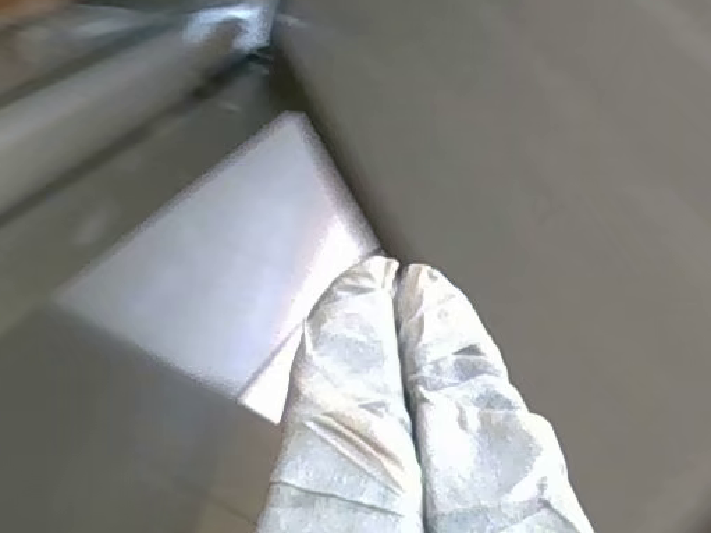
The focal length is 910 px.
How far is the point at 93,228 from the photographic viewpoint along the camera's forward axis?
1.965ft

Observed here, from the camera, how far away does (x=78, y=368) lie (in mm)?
626

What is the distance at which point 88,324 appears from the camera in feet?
2.036

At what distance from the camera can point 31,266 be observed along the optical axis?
57.4cm
